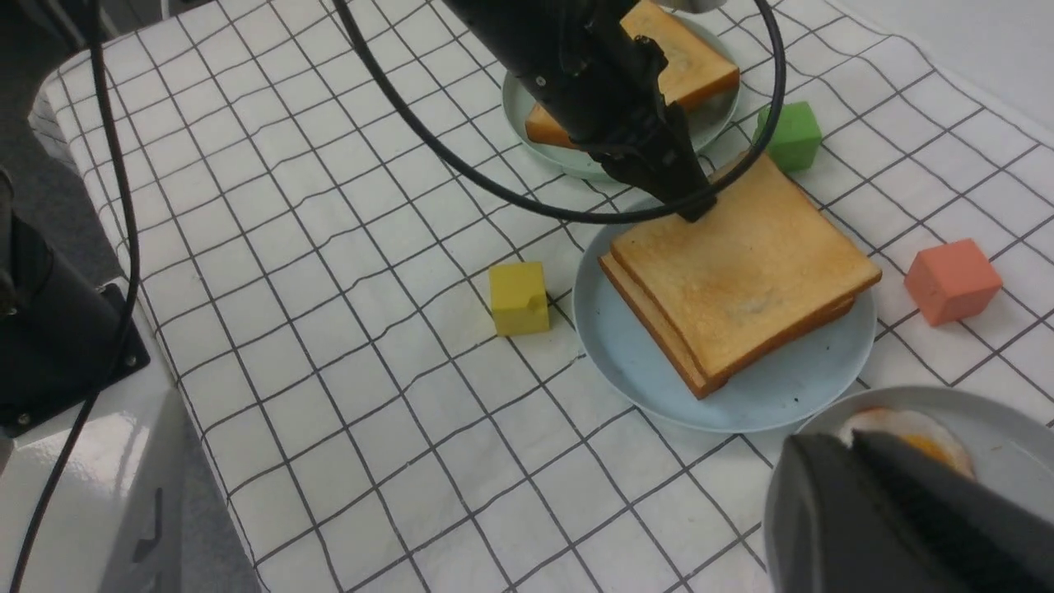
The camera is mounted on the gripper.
Prompt: Does the yellow cube at pixel (517,299) have a width smaller than 9 cm? (yes/no)
Response: Yes

Prompt: Going by the photo, to move the slice to where the yellow cube at pixel (517,299) is, would you go right or left?
Response: left

Prompt: So in this shot, is the yellow cube at pixel (517,299) right or left of the blue plate at pixel (785,388)?
Response: left

